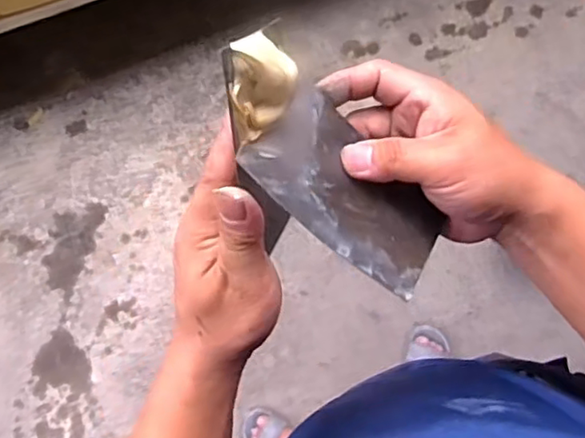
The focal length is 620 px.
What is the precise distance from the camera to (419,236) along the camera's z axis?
0.359 metres

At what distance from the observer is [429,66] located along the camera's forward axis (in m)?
1.532

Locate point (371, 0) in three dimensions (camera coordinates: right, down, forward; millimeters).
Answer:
(196, -541, 1543)

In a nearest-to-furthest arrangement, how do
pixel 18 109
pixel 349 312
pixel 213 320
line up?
pixel 213 320 < pixel 349 312 < pixel 18 109

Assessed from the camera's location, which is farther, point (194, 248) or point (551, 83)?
point (551, 83)

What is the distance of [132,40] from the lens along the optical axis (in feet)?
4.915

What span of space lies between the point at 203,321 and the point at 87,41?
1307 mm

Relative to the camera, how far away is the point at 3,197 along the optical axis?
1454 millimetres

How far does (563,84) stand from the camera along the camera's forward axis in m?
1.539

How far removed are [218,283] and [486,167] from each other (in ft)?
0.499

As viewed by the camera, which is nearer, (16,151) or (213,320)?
(213,320)

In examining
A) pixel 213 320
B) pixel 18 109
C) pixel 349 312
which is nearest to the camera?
pixel 213 320

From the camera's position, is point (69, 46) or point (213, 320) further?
point (69, 46)

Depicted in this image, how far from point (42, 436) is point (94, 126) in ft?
2.321

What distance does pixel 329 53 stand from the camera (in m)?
1.523

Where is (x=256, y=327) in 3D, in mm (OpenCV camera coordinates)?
(-19, 56, 323)

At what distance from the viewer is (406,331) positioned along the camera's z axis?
1.366m

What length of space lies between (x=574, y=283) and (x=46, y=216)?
1.311 m

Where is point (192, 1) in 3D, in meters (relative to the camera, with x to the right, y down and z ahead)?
(-0.241, -0.523, 1.503)

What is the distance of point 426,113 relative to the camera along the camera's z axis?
340 mm

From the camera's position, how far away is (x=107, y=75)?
151.1cm

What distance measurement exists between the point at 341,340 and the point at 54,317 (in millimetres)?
645

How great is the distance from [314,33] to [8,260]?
89.6cm
